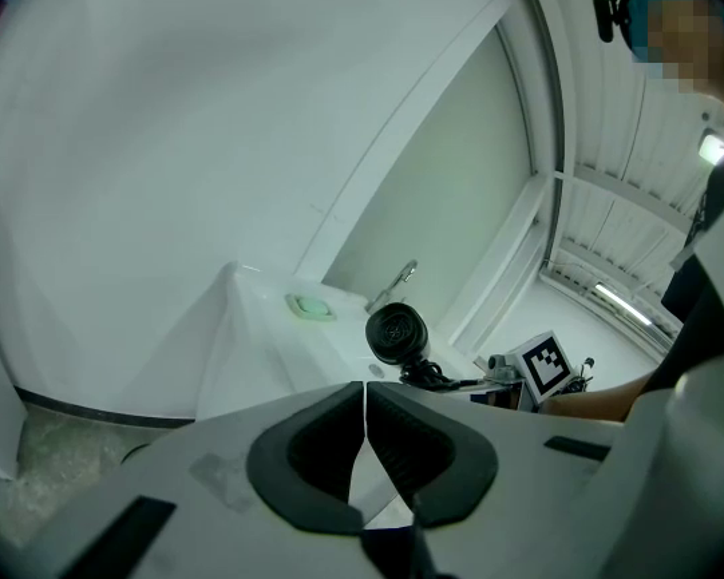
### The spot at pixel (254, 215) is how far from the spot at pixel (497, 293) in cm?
292.8 cm

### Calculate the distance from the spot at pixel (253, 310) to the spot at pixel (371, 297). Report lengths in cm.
69.7 cm

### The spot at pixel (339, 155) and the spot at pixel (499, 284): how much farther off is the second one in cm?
202.4 cm

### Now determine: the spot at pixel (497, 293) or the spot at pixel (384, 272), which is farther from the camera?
the spot at pixel (497, 293)

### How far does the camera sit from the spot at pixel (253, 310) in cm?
35.0 cm

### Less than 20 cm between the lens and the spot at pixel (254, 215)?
no

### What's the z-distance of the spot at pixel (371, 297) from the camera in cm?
100.1 cm

